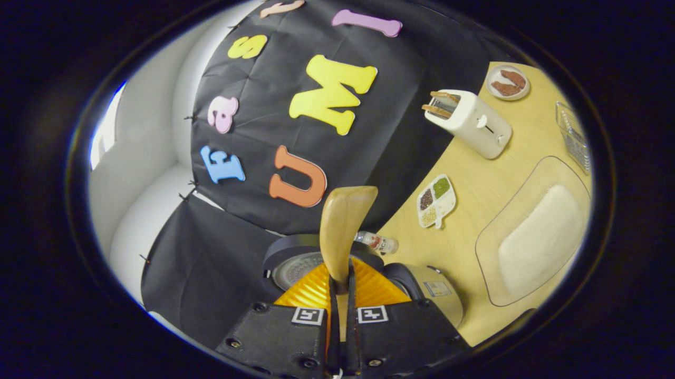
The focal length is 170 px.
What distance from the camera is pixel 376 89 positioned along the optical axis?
0.507 m

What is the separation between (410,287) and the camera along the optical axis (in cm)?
21.0

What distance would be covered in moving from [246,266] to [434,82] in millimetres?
1306

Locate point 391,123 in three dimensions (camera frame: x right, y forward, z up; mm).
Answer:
(203, 569, 299)

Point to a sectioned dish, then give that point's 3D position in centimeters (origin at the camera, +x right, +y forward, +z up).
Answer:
(437,200), at (33.2, 49.5, -2.9)

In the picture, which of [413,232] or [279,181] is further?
[279,181]

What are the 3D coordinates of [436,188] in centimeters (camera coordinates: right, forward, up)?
(34.4, 52.0, 1.8)

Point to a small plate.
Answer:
[508,81]

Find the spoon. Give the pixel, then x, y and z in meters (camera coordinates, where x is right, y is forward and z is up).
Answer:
[343,226], at (0.003, 0.087, -0.020)

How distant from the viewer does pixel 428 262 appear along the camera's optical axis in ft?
1.370

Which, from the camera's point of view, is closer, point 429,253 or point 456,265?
point 456,265

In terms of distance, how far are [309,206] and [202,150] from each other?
2.522 feet

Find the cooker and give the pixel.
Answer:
[427, 286]

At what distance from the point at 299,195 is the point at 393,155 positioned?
475 millimetres

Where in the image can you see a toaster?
(472, 121)

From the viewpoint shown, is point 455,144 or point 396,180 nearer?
point 455,144

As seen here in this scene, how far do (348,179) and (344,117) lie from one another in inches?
11.42

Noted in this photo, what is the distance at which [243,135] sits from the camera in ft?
2.236

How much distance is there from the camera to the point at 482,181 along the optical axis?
0.334 meters

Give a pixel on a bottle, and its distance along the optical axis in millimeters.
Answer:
(377, 242), 533 millimeters

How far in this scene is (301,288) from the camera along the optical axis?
87 millimetres

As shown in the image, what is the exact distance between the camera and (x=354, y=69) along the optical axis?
0.472 m

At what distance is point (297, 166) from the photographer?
2.372 ft
